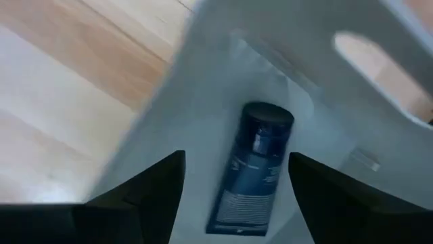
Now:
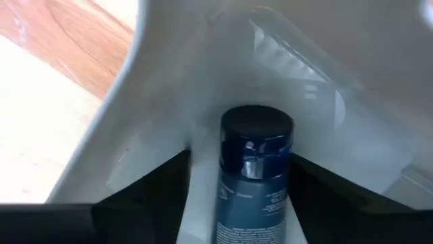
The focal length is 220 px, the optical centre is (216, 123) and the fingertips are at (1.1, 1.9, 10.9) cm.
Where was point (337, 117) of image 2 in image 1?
[308, 112]
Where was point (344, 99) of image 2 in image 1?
[312, 100]
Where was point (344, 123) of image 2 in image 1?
[312, 117]
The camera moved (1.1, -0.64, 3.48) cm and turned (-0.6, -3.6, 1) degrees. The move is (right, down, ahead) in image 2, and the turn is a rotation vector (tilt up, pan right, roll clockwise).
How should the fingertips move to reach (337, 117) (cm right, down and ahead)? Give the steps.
Same point in image 1: (308, 112)
Lens distortion: small, but there's too little parallax to triangulate reliably
Depth ≈ 9.8 cm
Right of the camera = (x - centre x) · depth / focal length = (337 - 216) · 9.8 / 220 = 5.4 cm
Down from the camera = (y - centre y) · depth / focal length = (117 - 123) · 9.8 / 220 = -0.3 cm
Offset = (right, down, depth) - fingertips = (5.4, -0.3, 9.8) - (1.1, 1.9, 10.9) = (4.3, -2.2, -1.1) cm
Between the fingers? no
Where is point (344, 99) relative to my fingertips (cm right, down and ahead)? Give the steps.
Same point in image 1: (312, 100)
Lens distortion: small
With the camera's turn undone = (312, 100) rotated by (0.6, 3.6, -1) degrees = (329, 95)
Parallax in x = 329 - 344 = -15 px
Pixels from centre = 329 - 216 = 113 px
Depth = (focal length · move right - pixels from centre · move ahead) / parallax = (220 · 1.1 - 113 · 3.48) / (-15) = (242 - 393.24) / (-15) = -151.24 / (-15) = 10.1 cm
Right of the camera = (x - centre x) · depth / focal length = (344 - 216) · 10.1 / 220 = 5.9 cm
Down from the camera = (y - centre y) · depth / focal length = (99 - 123) · 10.1 / 220 = -1.1 cm
Offset = (right, down, depth) - fingertips = (5.9, -1.1, 10.1) - (1.1, 1.9, 10.9) = (4.8, -3.0, -0.8) cm
Between the fingers? no
